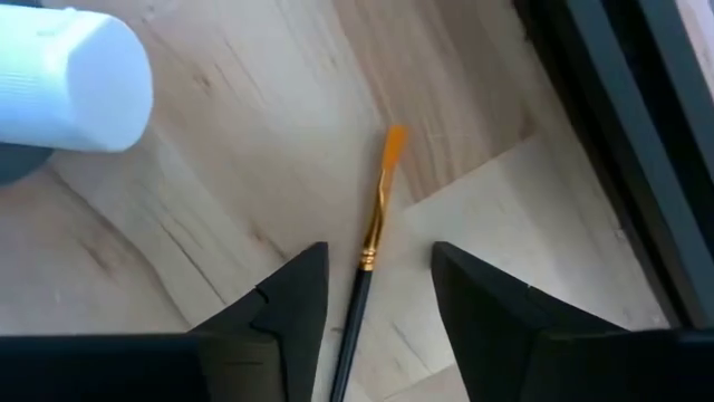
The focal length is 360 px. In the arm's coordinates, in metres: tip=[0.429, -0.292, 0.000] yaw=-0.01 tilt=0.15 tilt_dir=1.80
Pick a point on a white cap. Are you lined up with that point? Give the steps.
White cap: pixel (75, 70)
Going straight down, the gripper lands at: (390, 258)
Gap right in the picture: about -0.060 m
Gap up in the picture: about 0.049 m
Picture right, in the arm's axes = (cos(yaw), sin(yaw)) = (cos(-0.01), sin(-0.01)) = (1.000, -0.010)
Picture up, in the arm's axes = (-sin(yaw), cos(yaw)) = (0.010, 1.000)
Move = gap right * picture right + gap up * picture up = -0.060 * (1.000, -0.010) + 0.049 * (0.010, 1.000) = (-0.060, 0.050) m
New position = tip + move = (0.429, -0.292) + (-0.060, 0.050) = (0.369, -0.242) m
Length of the move = sqrt((-0.060)^2 + 0.050^2) = 0.078 m
Lined up (within 0.02 m)? 0.078 >= 0.02, so no
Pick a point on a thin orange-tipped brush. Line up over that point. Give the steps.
Thin orange-tipped brush: pixel (395, 143)
Going straight down, the gripper lands at: (390, 258)
Gap right in the picture: about 0.001 m
Gap up in the picture: about 0.035 m
Picture right, in the arm's axes = (cos(yaw), sin(yaw)) = (cos(-0.01), sin(-0.01)) = (1.000, -0.010)
Picture up, in the arm's axes = (-sin(yaw), cos(yaw)) = (0.010, 1.000)
Move = gap right * picture right + gap up * picture up = 0.001 * (1.000, -0.010) + 0.035 * (0.010, 1.000) = (0.001, 0.035) m
New position = tip + move = (0.429, -0.292) + (0.001, 0.035) = (0.430, -0.257) m
Length of the move = sqrt(0.001^2 + 0.035^2) = 0.035 m
Lined up to begin with (within 0.02 m)? 0.035 >= 0.02, so no
